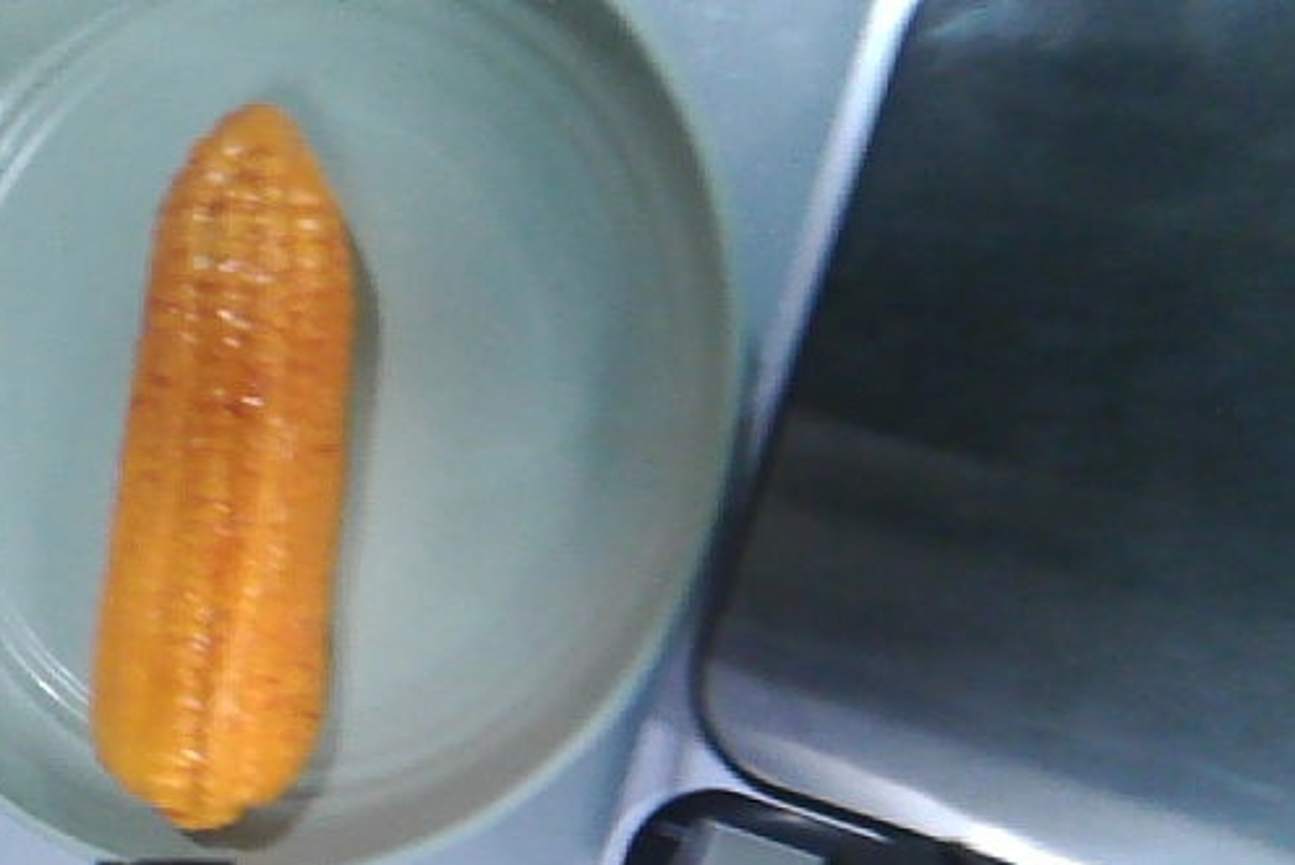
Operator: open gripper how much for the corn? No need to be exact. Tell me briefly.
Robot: The width across the corn works out to 4 centimeters.
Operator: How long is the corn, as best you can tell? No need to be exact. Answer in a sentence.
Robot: Measured along its longest side, the corn is about 13 centimeters.
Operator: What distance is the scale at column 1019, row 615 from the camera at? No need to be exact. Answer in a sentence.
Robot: The photo places the scale at column 1019, row 615 at a depth of 20 centimeters.
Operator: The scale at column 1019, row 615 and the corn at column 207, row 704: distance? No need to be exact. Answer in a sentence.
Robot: Going straight from the scale at column 1019, row 615 to the corn at column 207, row 704 covers 14 centimeters.
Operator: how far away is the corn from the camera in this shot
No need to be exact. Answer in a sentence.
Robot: From where the picture was taken, the corn is about 24 centimeters away.
